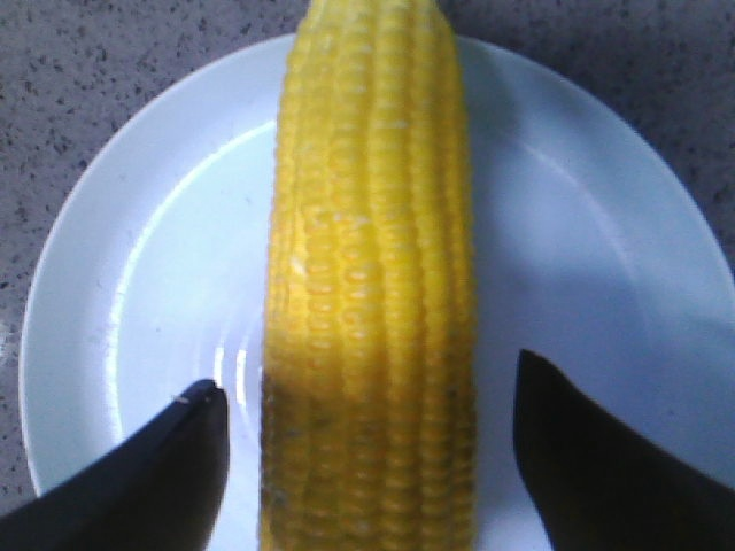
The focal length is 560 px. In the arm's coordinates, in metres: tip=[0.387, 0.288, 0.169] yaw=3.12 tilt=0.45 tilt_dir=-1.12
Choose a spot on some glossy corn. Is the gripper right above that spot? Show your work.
Glossy corn: pixel (369, 431)
Going straight down, the gripper lands at: (378, 417)
Error right in the image ≈ 0.000 m
Error up in the image ≈ 0.000 m
Image right, in the arm's axes = (cos(yaw), sin(yaw)) = (cos(3.12), sin(3.12)) = (-1.000, 0.022)
Image up, in the arm's axes = (-sin(yaw), cos(yaw)) = (-0.022, -1.000)
Move = error right · image right + error up · image up = 0.000 · (-1.000, 0.022) + 0.000 · (-0.022, -1.000) = (0.000, 0.000) m
Target = tip + move = (0.387, 0.288) + (0.000, 0.000) = (0.387, 0.288) m
Distance to move = √(0.000² + 0.000²) = 0.000 m
Lined up (within 0.02 m)? 0.000 < 0.02, so yes
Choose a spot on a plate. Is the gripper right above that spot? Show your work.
Plate: pixel (603, 272)
Going straight down, the gripper lands at: (378, 417)
Error right in the image ≈ 0.050 m
Error up in the image ≈ 0.029 m
Image right, in the arm's axes = (cos(yaw), sin(yaw)) = (cos(3.12), sin(3.12)) = (-1.000, 0.022)
Image up, in the arm's axes = (-sin(yaw), cos(yaw)) = (-0.022, -1.000)
Move = error right · image right + error up · image up = 0.050 · (-1.000, 0.022) + 0.029 · (-0.022, -1.000) = (-0.051, -0.028) m
Target = tip + move = (0.387, 0.288) + (-0.051, -0.028) = (0.336, 0.260) m
Distance to move = √((-0.051)² + (-0.028)²) = 0.058 m
Lined up (within 0.02 m)? 0.058 ≥ 0.02, so no
